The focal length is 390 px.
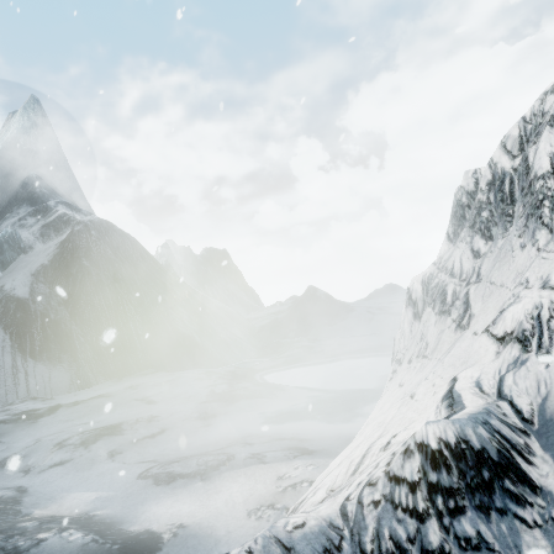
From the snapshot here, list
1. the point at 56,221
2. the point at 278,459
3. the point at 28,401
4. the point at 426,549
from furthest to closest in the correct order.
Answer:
the point at 56,221 > the point at 28,401 > the point at 278,459 > the point at 426,549

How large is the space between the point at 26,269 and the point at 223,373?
48.4 ft

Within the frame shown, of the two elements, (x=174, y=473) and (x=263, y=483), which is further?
(x=174, y=473)

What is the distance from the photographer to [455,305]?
385 centimetres

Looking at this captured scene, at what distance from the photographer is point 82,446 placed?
25.6ft

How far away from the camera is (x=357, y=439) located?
10.5 ft

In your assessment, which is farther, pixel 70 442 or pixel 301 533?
pixel 70 442

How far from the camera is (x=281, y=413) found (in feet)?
31.2

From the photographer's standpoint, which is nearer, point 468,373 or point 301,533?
point 301,533

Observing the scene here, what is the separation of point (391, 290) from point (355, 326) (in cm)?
3464

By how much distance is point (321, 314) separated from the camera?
3052 centimetres

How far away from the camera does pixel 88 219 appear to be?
25.1 metres

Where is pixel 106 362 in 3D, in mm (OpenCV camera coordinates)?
(-8485, 4248, 18667)

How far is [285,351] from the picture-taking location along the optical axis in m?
20.4

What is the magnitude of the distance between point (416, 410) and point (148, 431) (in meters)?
7.39

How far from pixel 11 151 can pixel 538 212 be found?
49.8 metres

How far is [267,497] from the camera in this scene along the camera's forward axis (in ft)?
15.1

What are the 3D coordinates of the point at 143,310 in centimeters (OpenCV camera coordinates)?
(-763, 193, 2167)

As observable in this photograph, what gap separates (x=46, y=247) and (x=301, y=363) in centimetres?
1951

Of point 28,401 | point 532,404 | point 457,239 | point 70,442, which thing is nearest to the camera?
point 532,404

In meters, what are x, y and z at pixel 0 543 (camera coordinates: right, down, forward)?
(-2.71, 2.61, 3.54)

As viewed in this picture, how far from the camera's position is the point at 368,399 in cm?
988

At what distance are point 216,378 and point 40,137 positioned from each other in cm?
4480
